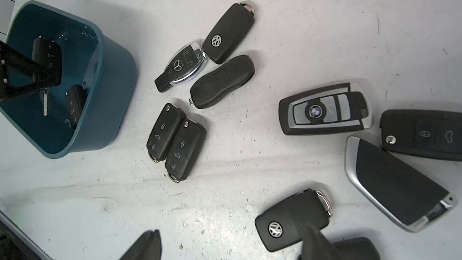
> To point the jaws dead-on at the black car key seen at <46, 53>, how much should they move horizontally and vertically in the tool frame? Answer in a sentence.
Centering the claw on the black car key seen at <46, 53> means moving it 10.4 in to the left and 0.9 in up.
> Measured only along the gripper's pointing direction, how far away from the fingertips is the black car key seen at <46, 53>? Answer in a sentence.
In the pointing direction, the distance still to close between the jaws and the black car key seen at <46, 53> is 10.0 in.
